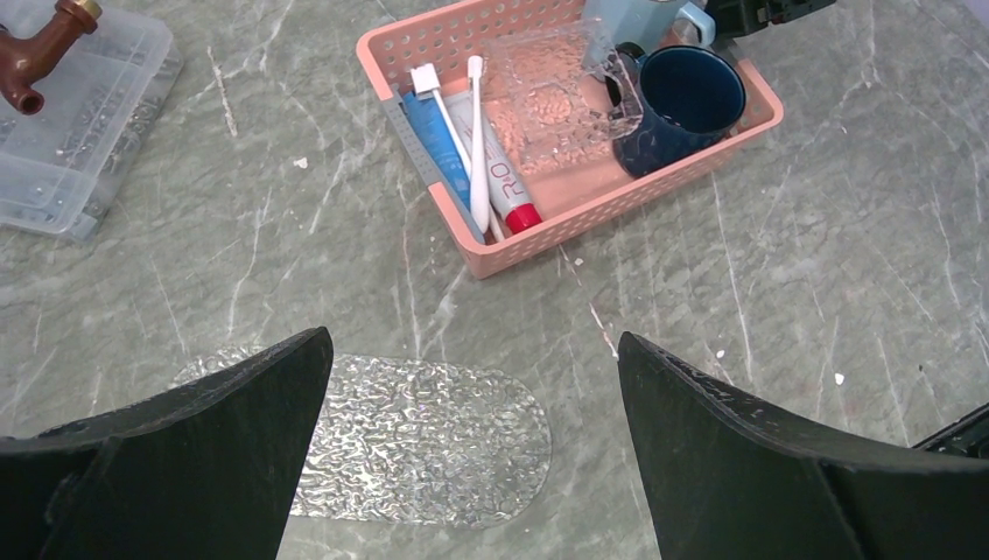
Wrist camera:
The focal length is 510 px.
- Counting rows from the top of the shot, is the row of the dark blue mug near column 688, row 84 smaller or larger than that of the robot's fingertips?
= smaller
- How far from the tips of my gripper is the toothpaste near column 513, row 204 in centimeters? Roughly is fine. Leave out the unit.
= 28
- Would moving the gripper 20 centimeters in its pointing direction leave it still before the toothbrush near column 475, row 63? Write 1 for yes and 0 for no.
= 1
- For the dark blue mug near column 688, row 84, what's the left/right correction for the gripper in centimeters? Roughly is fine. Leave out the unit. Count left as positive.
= -17
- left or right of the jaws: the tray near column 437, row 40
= left
